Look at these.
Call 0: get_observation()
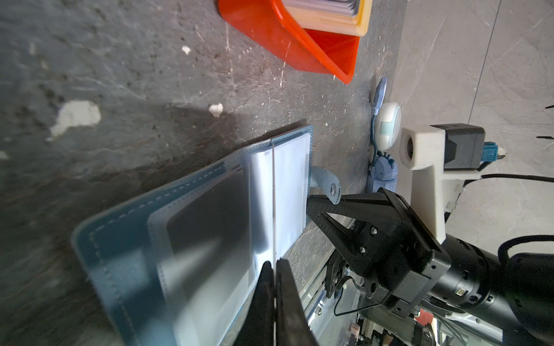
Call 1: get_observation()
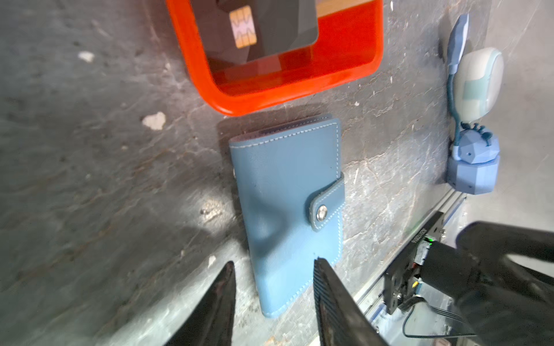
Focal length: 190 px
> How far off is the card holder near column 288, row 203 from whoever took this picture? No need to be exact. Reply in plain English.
Looks like 4in.
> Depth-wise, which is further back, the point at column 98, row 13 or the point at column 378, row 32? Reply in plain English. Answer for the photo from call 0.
The point at column 378, row 32 sits farther back.
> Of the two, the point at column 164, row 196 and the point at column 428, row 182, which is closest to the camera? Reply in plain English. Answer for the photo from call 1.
The point at column 164, row 196 sits closer.
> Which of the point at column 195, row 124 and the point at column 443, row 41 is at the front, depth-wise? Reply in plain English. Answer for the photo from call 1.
The point at column 195, row 124 sits closer.
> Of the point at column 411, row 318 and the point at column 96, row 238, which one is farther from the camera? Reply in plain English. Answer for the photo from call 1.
I'd go with the point at column 411, row 318.
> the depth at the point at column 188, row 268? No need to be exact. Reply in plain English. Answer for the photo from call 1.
The camera is 4in from the point at column 188, row 268.
